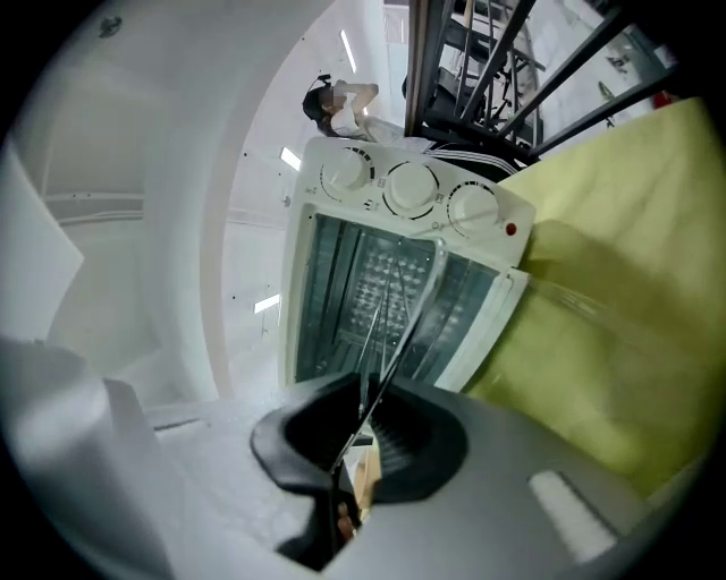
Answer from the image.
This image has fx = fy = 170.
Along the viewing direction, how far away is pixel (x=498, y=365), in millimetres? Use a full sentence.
The estimated depth of pixel (x=498, y=365) from the camera is 157 millimetres.
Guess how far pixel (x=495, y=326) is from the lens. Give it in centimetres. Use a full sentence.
The camera is separated from pixel (x=495, y=326) by 15.7 centimetres.
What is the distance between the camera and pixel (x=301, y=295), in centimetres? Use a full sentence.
Looking through the camera, pixel (x=301, y=295) is about 20.5 centimetres away.
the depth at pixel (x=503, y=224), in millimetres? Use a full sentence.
Pixel (x=503, y=224) is at a depth of 135 millimetres.
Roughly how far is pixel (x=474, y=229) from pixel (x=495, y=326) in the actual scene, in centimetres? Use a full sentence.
Pixel (x=474, y=229) and pixel (x=495, y=326) are 10.5 centimetres apart.
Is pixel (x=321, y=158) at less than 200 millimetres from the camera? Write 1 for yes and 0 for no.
1
